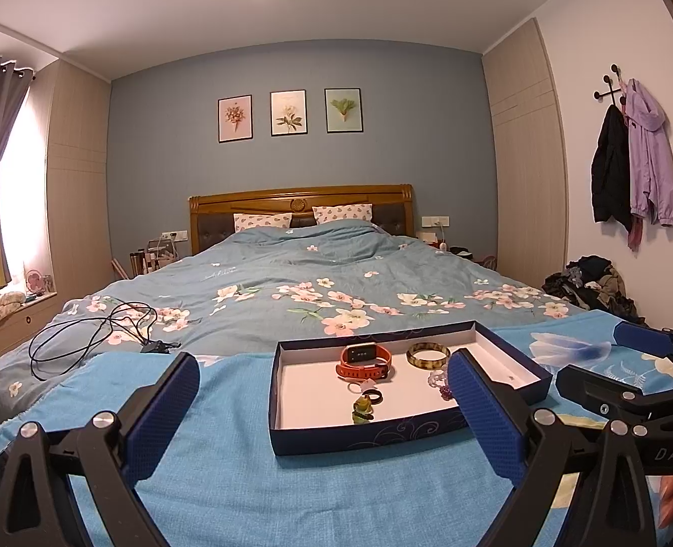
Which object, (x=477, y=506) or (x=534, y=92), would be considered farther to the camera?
(x=534, y=92)

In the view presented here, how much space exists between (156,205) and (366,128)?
1.915 meters

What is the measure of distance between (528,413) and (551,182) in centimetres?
233.3

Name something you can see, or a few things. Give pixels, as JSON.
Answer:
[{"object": "thin pale ring", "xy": [356, 387]}]

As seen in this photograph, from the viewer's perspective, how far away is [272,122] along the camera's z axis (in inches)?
88.87

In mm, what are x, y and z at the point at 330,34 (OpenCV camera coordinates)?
(-26, -2008, 2038)

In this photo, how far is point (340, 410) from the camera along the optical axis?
304 millimetres

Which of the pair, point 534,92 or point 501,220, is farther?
point 501,220

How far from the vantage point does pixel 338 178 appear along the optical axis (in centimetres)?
238.7

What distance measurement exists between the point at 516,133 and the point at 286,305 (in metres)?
2.380

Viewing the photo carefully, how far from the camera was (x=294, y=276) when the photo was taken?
1.063 metres

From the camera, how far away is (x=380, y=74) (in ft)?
7.269

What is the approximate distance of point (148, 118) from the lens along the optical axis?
7.059 feet

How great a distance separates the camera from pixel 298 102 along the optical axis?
2.234 m

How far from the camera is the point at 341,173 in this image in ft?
7.802

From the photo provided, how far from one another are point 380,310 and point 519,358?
0.494 metres

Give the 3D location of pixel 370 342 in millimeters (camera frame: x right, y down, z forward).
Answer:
(48, 96, 423)

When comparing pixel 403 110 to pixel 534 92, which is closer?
pixel 534 92
